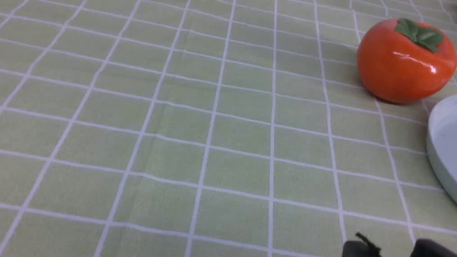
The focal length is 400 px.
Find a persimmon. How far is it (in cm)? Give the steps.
Position in the image: (407, 50)
Edges: (397, 103), (415, 22)
Apparent size = sqrt((415 - 397)**2 + (103 - 22)**2) = 83 px
Actual size ~ 6.6 cm
Distance = focal length * actual size / apparent size = 400 * 6.6 / 83 = 31.8 cm
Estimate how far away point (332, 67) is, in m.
0.375
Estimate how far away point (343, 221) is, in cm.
24.6
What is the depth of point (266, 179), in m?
0.259
